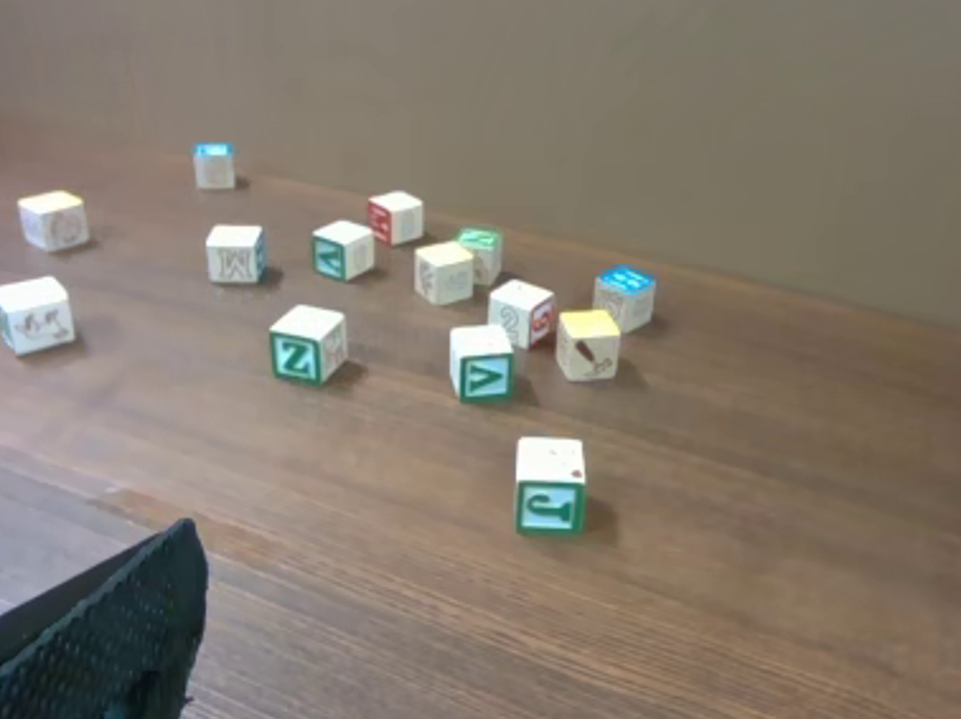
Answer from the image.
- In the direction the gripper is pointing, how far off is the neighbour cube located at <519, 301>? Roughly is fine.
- 15 inches
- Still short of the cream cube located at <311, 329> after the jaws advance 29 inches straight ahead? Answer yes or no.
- no
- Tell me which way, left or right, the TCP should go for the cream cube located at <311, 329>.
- left
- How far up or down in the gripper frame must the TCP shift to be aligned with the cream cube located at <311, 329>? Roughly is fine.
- down: 6 inches
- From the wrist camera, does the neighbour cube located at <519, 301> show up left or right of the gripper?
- left
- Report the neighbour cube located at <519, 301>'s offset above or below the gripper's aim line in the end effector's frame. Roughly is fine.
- down: 6 inches
